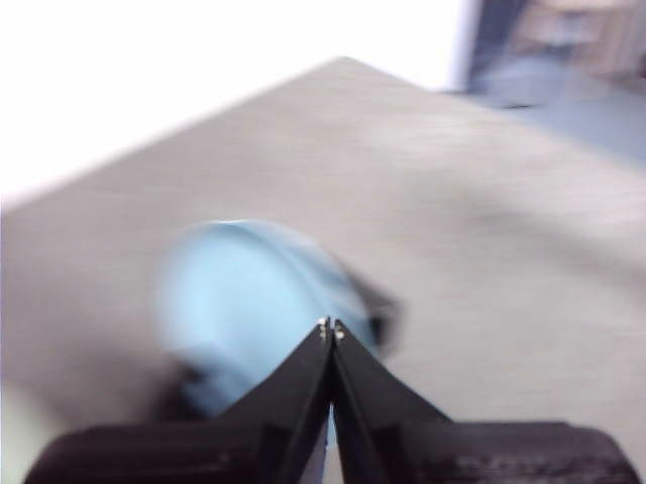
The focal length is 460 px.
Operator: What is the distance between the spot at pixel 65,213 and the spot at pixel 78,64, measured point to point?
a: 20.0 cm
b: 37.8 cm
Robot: a
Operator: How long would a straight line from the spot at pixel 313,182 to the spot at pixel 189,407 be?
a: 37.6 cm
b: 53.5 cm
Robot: a
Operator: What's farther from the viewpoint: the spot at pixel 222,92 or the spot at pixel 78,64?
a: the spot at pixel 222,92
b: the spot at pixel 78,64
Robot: a
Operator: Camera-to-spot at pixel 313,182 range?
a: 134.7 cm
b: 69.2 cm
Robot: b
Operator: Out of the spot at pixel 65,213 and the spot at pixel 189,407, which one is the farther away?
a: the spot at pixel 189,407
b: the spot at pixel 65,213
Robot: b
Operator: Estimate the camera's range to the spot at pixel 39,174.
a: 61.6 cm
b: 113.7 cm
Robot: a
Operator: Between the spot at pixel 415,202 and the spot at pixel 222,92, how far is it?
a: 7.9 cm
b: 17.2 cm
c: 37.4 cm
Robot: c
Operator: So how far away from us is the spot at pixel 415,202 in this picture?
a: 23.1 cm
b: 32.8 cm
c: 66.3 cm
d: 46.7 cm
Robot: c
